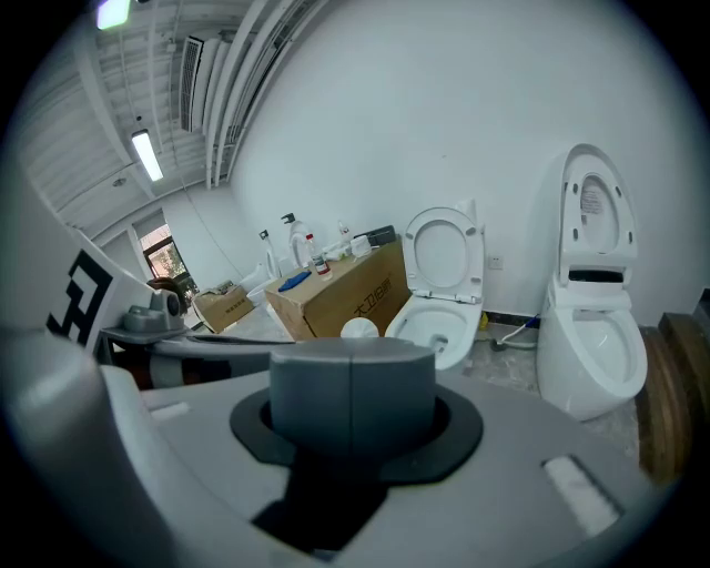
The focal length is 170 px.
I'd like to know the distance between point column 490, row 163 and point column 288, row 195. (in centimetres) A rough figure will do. approx. 180 cm
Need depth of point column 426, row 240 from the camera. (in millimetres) approx. 687 mm
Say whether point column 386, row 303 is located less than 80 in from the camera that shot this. yep
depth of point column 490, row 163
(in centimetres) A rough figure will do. approx. 55 cm
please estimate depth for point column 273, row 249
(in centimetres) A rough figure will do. approx. 268 cm
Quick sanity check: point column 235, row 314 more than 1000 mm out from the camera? yep
